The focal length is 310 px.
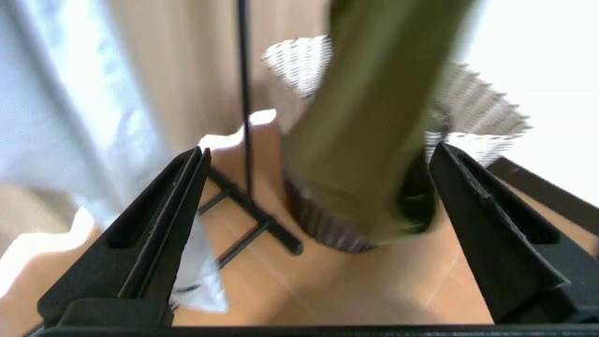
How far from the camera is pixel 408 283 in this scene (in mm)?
809

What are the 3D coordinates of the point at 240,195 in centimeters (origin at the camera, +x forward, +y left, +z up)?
(90.9, 16.6, -7.7)

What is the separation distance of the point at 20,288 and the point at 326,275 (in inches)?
27.68

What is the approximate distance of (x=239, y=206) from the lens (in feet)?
2.948

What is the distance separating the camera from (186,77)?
2.293 ft

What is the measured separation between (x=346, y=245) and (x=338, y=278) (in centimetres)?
8.7

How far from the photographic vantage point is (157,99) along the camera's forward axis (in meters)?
0.676

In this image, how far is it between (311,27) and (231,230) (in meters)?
0.636

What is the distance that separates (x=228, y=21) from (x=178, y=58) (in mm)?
143

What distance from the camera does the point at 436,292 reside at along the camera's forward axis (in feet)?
2.623

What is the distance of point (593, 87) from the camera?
2.659 feet

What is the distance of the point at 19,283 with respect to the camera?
68.0 cm

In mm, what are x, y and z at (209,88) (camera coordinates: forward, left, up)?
(765, 217, 203)

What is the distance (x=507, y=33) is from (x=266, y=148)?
0.816 metres

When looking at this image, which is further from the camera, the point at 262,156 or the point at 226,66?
the point at 262,156

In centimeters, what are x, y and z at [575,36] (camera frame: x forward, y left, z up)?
(78.8, -73.2, 34.6)

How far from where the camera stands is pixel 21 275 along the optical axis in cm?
69.0

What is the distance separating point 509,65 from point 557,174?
386 millimetres

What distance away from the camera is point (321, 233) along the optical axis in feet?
2.659
